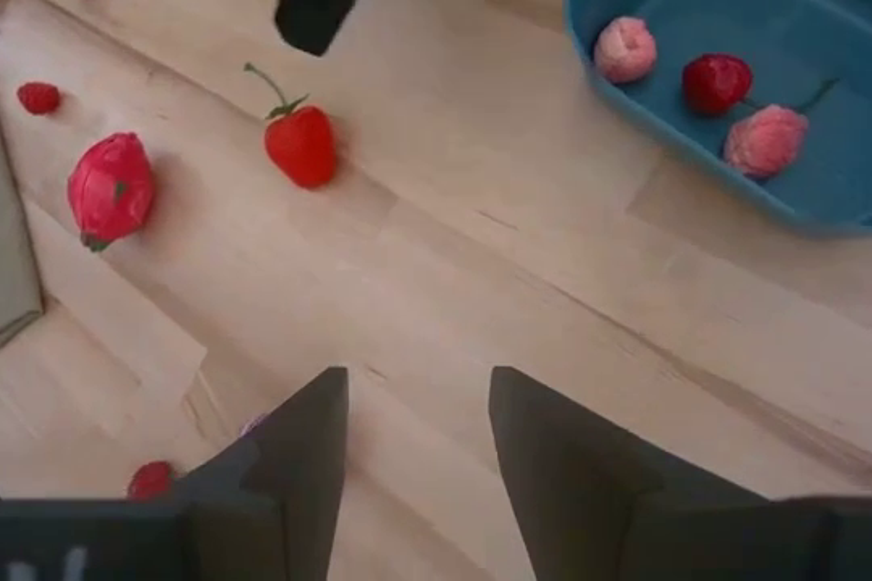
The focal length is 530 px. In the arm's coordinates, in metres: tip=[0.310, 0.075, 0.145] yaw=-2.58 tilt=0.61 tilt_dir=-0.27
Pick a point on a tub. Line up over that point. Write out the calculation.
Tub: at (817, 170)
Spot straight below the gripper: (538, 355)
Error right in the picture ≈ 0.112 m
Error up in the picture ≈ 0.077 m
Picture right, in the arm's axes = (cos(yaw), sin(yaw)) = (cos(-2.58), sin(-2.58)) = (-0.846, -0.533)
Picture up, in the arm's axes = (-sin(yaw), cos(yaw)) = (0.533, -0.846)
Move = error right * picture right + error up * picture up = 0.112 * (-0.846, -0.533) + 0.077 * (0.533, -0.846) = (-0.054, -0.125) m
Target = tip + move = (0.310, 0.075) + (-0.054, -0.125) = (0.256, -0.050) m
Length of the move = sqrt((-0.054)^2 + (-0.125)^2) = 0.136 m
Already lined up (within 0.02 m)? 0.136 >= 0.02, so no
